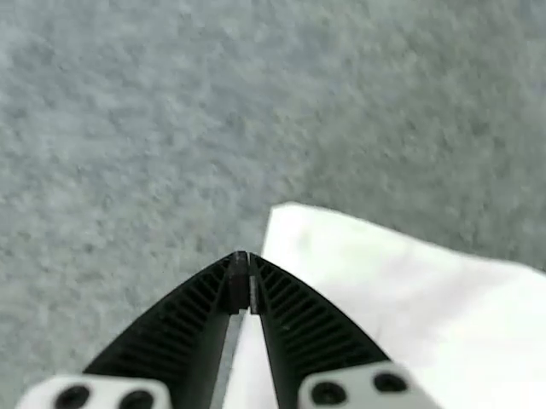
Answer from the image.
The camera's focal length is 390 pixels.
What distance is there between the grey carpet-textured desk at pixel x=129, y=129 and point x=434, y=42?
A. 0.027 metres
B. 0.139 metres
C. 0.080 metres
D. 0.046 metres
B.
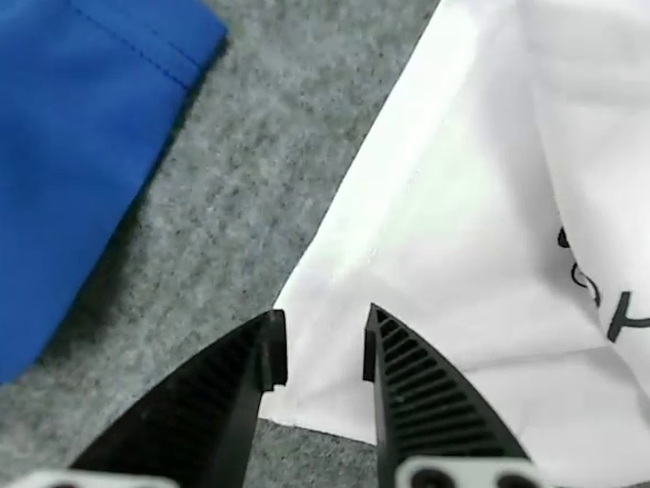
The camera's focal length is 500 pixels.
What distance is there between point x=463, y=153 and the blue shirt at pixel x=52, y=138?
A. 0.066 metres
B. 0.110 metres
B.
